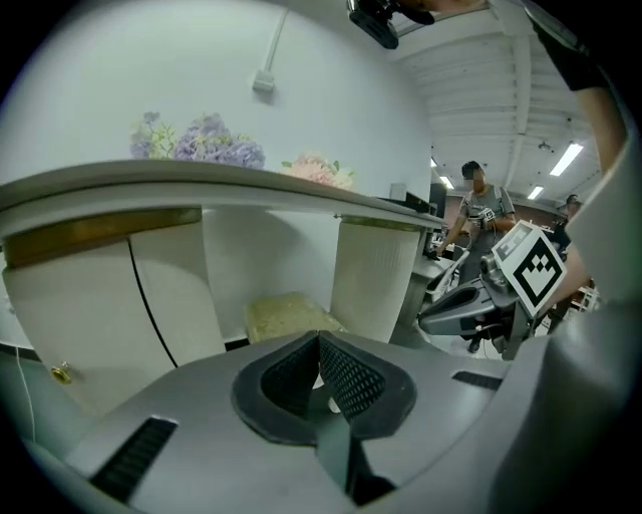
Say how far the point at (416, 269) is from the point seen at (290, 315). 92.3 centimeters
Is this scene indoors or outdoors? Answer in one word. Indoors
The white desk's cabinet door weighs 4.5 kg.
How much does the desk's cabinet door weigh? The cabinet door weighs 4.5 kg.
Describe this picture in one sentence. A wide-angle view past a gripper's dark jaws shows a white desk with purple and pink flowers on top, with people and equipment in the room to the right.
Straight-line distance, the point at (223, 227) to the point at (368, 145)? 95.5 centimeters
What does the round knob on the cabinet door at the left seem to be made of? It seems to be made of brass-coloured metal.
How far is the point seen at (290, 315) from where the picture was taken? 45.0 centimeters
